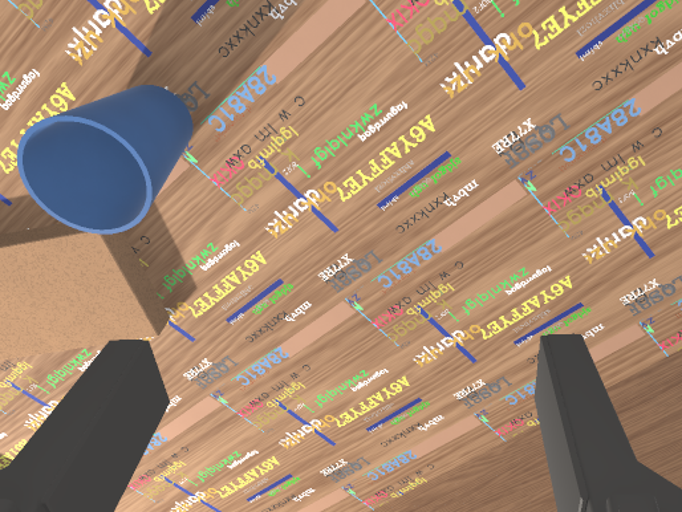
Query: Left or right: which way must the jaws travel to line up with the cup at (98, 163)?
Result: Left, that's it.
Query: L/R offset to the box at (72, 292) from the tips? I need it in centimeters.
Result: Estimate: 26.4cm left.
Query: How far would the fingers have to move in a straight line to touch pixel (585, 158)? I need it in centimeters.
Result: 33.0cm in a straight line.
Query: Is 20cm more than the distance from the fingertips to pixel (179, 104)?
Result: Nope.
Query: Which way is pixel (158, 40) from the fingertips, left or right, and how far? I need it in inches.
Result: It's 6.3in left.
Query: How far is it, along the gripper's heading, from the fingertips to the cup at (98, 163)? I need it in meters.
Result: I'd say 0.253m.
